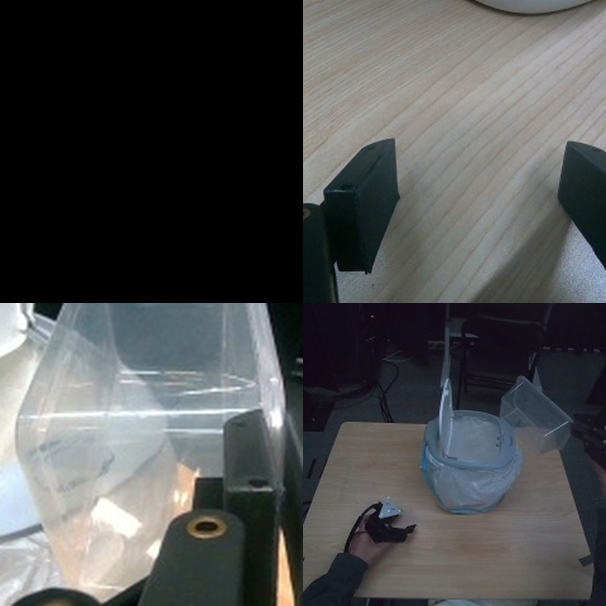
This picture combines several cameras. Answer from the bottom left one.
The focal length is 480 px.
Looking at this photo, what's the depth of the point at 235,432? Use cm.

Estimated at 9.7 centimetres.

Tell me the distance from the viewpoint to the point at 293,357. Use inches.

I'd estimate 71.3 inches.

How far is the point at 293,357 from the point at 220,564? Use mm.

Estimated: 1873 millimetres.

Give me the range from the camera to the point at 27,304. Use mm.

Roughly 358 millimetres from the viewpoint.

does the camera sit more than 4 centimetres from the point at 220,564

yes

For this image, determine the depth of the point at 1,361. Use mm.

Approximately 383 millimetres.

